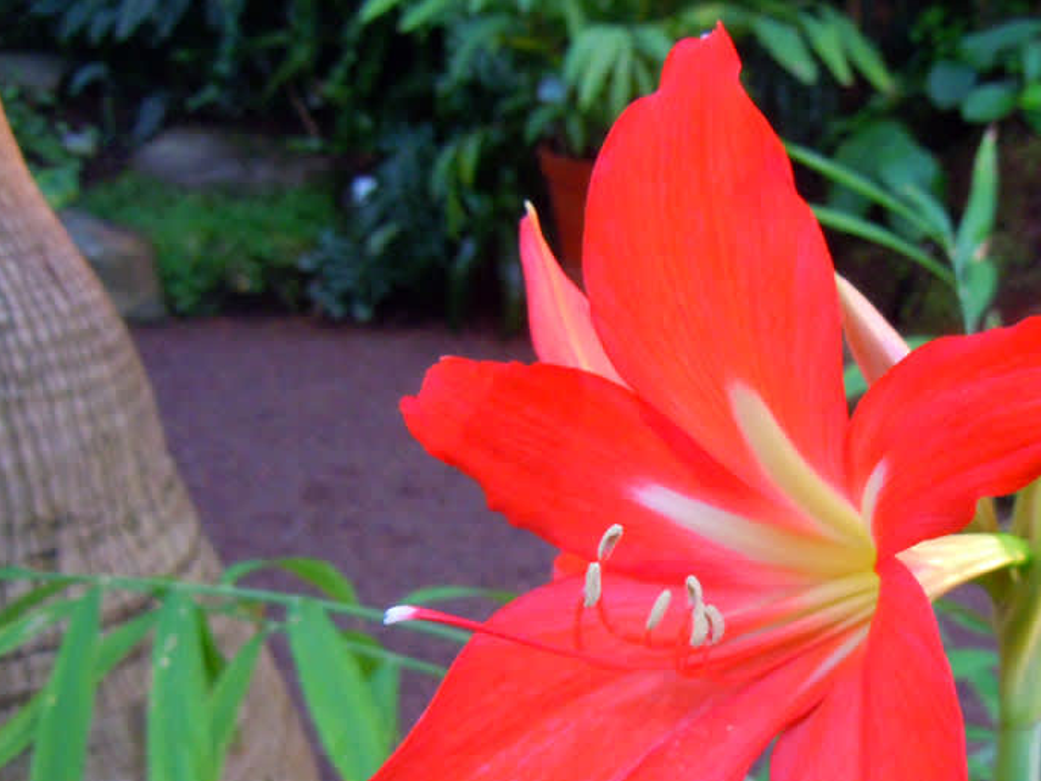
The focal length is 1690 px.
i need the depth for the amaryllis flower near (x=729, y=542)
about 30.4 centimeters
Is the red petal near (x=713, y=265) less than 20 centimeters away from where the picture was taken?
nope
Estimate the real-world distance between the amaryllis flower near (x=729, y=542) and the red petal near (x=713, y=265).
about 5.1 centimeters
How far away does the surface at (x=735, y=283) sit from the point where this was shot?
about 28.3 centimeters
Is the surface at (x=671, y=446) more than 20 centimeters from where the picture was taken?
yep
I'm checking: the surface at (x=656, y=146) further than 39 centimeters from the camera?
nope
At what distance from the camera does the surface at (x=767, y=226) appear?
about 28.0 centimeters
